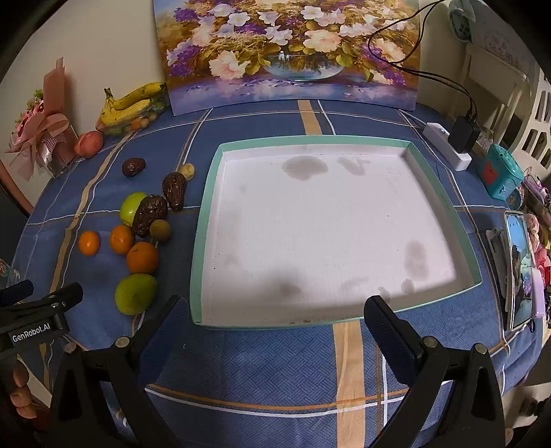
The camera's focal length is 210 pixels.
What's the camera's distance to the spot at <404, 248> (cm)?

approximately 20.0 cm

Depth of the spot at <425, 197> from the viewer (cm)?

approximately 23.4 cm

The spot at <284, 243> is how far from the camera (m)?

approximately 0.214 m

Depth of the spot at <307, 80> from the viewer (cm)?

approximately 35.7 cm

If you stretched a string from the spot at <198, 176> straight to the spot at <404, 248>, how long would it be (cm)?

approximately 28.0 cm

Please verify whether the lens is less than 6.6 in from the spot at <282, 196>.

no

